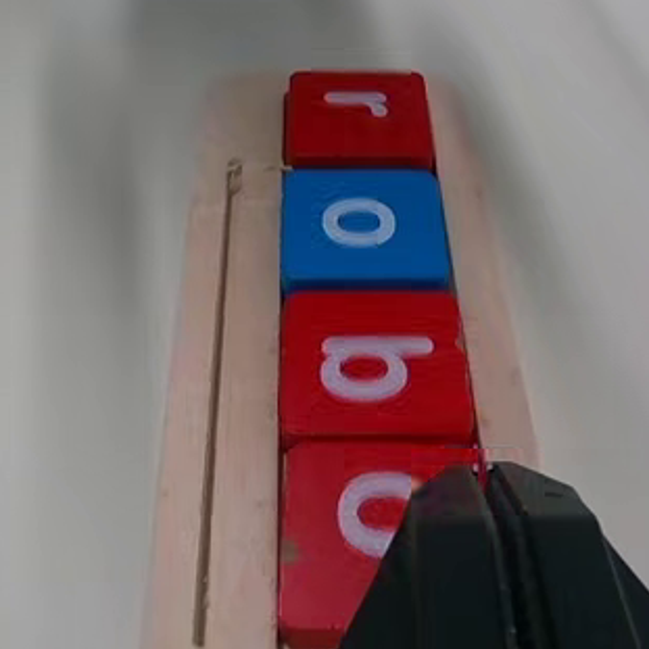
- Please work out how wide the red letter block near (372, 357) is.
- It's about 3.2 centimeters across.
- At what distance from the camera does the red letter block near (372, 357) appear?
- It's roughly 14.3 centimeters from the lens.
